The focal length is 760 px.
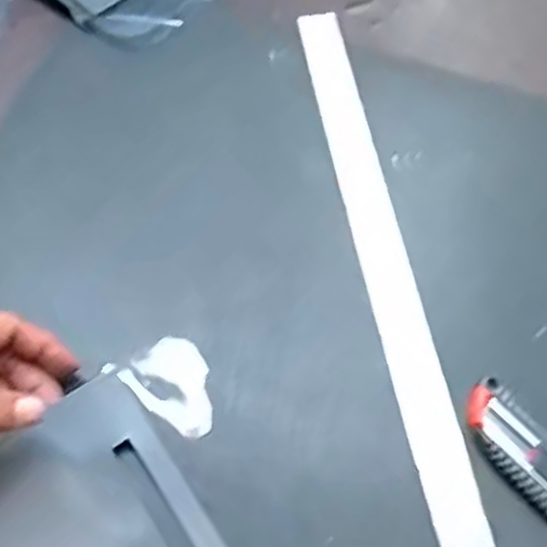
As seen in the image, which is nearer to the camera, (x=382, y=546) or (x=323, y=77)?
(x=382, y=546)

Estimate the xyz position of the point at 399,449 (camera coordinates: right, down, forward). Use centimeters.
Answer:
(7.0, 9.8, 43.0)

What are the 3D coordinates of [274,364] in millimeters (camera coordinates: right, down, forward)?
(1, 54, 458)

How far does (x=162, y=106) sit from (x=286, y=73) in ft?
0.313

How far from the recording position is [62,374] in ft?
1.436

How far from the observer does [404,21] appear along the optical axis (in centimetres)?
59.3

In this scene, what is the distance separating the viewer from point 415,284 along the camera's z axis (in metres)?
0.485

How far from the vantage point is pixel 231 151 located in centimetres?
53.7

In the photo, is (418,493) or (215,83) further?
(215,83)

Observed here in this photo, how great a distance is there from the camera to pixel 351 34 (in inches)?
22.90

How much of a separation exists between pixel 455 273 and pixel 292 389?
0.132 m

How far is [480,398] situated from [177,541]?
0.614 ft

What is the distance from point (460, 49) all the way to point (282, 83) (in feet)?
0.478

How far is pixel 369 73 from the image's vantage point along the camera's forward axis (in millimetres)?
567

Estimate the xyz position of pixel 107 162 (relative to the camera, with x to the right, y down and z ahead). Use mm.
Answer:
(-116, -78, 527)

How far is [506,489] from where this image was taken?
43.3 cm

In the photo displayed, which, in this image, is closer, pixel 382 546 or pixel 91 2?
pixel 382 546

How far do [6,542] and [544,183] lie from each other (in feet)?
1.318

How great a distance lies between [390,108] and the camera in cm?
55.0

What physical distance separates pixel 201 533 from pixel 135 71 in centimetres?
32.1

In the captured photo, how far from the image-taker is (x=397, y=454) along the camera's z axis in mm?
429

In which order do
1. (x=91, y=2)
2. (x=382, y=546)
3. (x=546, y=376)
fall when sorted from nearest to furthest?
(x=382, y=546)
(x=546, y=376)
(x=91, y=2)

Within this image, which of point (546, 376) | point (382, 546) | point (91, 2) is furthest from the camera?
point (91, 2)
